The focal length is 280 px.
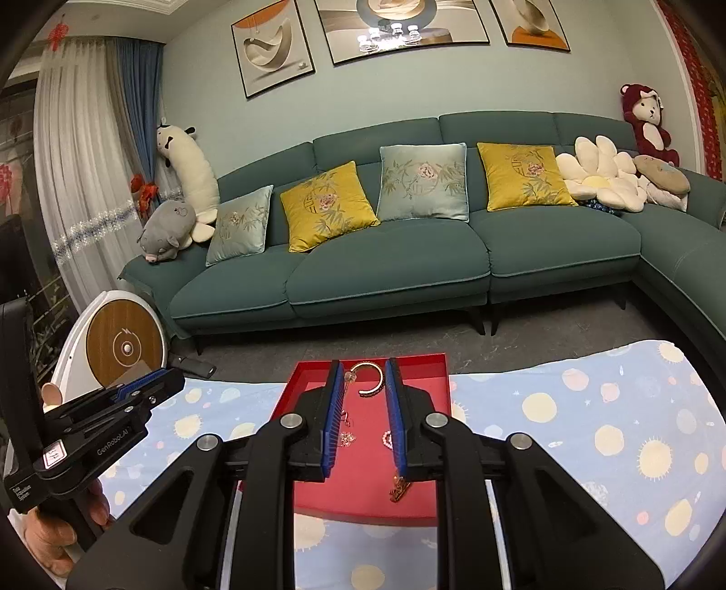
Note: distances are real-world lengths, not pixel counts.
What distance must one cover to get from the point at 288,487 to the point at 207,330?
131.7 centimetres

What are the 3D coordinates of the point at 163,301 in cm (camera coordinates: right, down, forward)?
(-100.5, 3.5, 114.2)

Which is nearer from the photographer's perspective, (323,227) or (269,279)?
(269,279)

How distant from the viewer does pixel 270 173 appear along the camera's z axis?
4.794ft

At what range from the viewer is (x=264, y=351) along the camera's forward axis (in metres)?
1.26

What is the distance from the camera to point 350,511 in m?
0.25

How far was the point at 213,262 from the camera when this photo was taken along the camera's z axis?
1.36m

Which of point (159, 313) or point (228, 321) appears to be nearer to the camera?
point (228, 321)

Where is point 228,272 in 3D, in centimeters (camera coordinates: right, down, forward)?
(-62.4, -10.4, 118.1)

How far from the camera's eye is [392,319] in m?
1.26

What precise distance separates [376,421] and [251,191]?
5.136 feet

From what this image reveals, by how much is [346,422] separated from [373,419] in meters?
0.04

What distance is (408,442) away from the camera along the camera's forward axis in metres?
0.07

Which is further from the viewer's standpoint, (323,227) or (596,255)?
(323,227)

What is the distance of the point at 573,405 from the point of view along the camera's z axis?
279mm

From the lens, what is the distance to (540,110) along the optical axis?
1.12m

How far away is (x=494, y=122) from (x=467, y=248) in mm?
870

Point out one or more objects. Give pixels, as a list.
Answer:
- hoop (373, 379)
